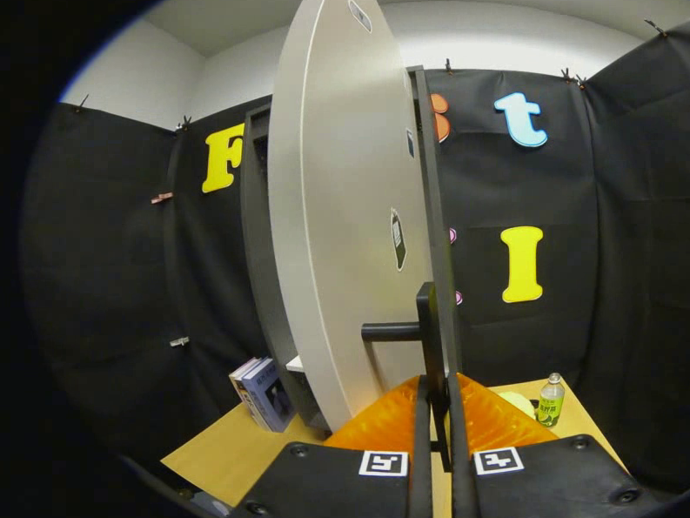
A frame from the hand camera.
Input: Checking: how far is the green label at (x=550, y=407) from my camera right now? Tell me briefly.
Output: It's 45.6cm away.
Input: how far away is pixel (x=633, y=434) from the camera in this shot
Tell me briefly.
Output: About 41.2cm from the camera.
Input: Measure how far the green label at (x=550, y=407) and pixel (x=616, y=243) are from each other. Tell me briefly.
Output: The distance is about 69.0cm.
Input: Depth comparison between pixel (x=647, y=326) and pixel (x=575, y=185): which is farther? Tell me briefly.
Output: Pixel (x=575, y=185) sits farther back.
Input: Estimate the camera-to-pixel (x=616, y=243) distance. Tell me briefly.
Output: The camera is 64.1cm from pixel (x=616, y=243).
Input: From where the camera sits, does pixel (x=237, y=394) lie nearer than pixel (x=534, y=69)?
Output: no
